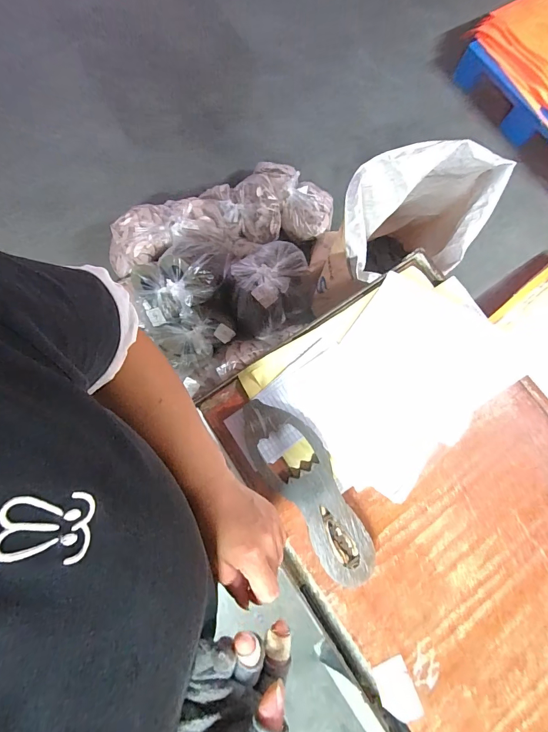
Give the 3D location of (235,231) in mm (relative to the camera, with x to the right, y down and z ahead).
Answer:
(-144, -493, 1291)

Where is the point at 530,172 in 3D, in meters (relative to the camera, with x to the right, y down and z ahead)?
(1.048, -0.805, 1.510)

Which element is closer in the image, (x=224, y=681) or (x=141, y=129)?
(x=224, y=681)

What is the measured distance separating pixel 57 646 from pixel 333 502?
434 millimetres

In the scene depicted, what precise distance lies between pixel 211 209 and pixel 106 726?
4.213 ft

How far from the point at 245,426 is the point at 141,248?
2.867 feet

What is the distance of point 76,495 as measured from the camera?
0.585 feet

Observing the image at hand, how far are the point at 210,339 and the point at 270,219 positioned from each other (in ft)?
1.620

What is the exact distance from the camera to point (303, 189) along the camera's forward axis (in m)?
1.313

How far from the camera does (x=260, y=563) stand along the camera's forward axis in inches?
12.73

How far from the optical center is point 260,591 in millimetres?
324

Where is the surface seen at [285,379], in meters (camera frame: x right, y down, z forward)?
(0.016, 0.016, 0.591)

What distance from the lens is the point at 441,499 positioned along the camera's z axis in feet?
1.978

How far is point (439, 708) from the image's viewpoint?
21.80 inches

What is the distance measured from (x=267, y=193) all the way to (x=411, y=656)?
49.09 inches

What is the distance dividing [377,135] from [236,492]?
66.23 inches

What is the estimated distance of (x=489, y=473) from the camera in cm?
61.8

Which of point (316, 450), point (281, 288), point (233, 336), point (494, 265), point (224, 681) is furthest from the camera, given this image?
point (494, 265)

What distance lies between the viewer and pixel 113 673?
17.9 centimetres

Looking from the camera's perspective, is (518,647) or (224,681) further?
(518,647)

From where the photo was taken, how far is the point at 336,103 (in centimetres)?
159.5

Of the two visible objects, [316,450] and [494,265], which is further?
[494,265]

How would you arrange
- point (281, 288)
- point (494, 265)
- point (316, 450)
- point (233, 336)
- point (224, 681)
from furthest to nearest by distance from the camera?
point (494, 265)
point (233, 336)
point (281, 288)
point (316, 450)
point (224, 681)
